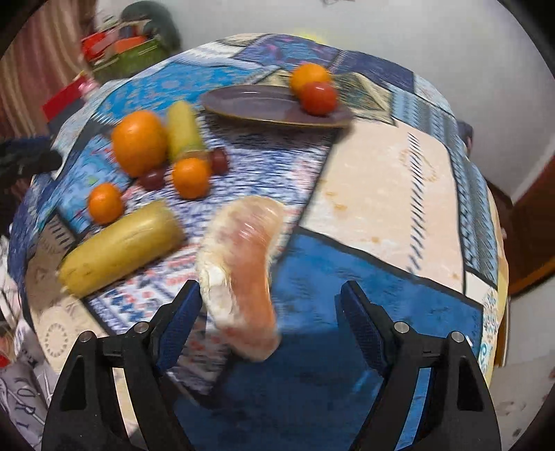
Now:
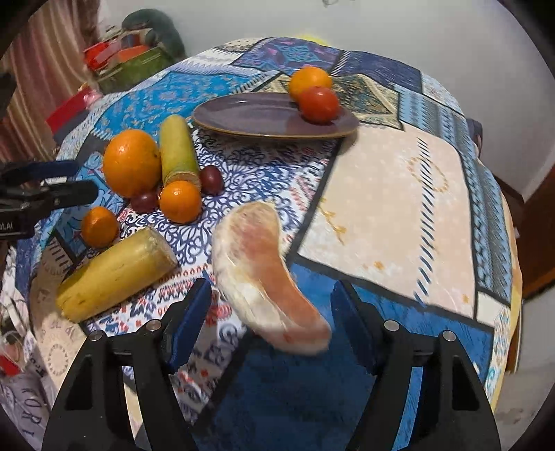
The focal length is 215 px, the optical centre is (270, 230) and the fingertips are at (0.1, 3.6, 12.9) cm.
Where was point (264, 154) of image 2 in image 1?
[267, 140]
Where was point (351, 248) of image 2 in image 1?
[350, 224]
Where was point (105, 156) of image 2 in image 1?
[113, 137]
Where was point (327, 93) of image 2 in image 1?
[326, 88]
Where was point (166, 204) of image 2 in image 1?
[177, 180]
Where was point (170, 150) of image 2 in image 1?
[179, 132]
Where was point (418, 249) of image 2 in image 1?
[409, 229]
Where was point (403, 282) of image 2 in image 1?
[397, 256]
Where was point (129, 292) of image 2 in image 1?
[136, 264]
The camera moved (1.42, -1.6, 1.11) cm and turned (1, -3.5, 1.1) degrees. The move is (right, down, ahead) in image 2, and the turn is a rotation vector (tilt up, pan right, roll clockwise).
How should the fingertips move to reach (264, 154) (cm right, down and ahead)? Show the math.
In image 1: (267, 140)
Lens distortion: too large to triangulate
Depth ~ 19.5 cm
Right of the camera ~ -0.6 cm
Down from the camera ~ -7.1 cm
Offset = (right, down, depth) - fingertips = (-0.6, -7.1, 19.5) - (0.1, 3.6, 12.9) = (-0.7, -10.7, 6.6) cm
Between the fingers? no
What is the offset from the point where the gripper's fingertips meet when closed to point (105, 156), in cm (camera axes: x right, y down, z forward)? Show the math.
In image 1: (113, 137)
Lens distortion: too large to triangulate
Depth ~ 14.5 cm
Right of the camera ~ -15.1 cm
Down from the camera ~ -6.7 cm
Offset = (right, down, depth) - fingertips = (-15.1, -6.7, 14.5) - (0.1, 3.6, 12.9) = (-15.2, -10.3, 1.6) cm
Between the fingers? no
